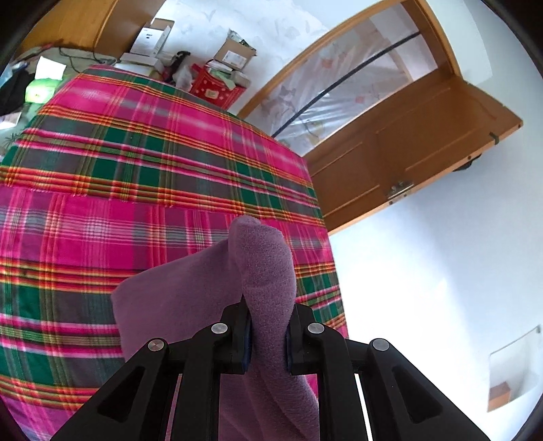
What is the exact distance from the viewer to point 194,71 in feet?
3.104

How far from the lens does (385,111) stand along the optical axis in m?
1.324

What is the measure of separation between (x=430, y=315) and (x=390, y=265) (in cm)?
44.0

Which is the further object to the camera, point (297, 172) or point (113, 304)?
point (297, 172)

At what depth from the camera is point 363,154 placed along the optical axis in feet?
4.405

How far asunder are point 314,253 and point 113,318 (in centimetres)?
42.6

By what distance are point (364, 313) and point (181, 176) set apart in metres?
1.386

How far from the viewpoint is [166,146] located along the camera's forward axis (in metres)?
0.317

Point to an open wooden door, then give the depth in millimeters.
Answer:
(407, 146), 1033 millimeters

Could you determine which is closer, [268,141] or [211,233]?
[211,233]

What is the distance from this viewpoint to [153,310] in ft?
0.538

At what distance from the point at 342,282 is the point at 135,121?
150.7cm

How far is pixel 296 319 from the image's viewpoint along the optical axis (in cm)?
8.7

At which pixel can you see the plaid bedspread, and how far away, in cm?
(136,170), 25.9 cm

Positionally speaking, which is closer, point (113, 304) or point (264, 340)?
point (264, 340)

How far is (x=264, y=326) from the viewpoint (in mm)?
82

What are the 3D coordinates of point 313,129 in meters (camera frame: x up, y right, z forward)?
(0.973, 0.398, 1.764)

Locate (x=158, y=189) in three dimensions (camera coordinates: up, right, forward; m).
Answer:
(0.066, -0.168, 0.278)

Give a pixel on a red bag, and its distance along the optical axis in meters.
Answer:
(214, 88), 0.916 meters

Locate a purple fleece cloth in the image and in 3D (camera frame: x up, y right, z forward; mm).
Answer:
[261, 271], at (-18, -4, 96)

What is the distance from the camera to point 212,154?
15.35 inches
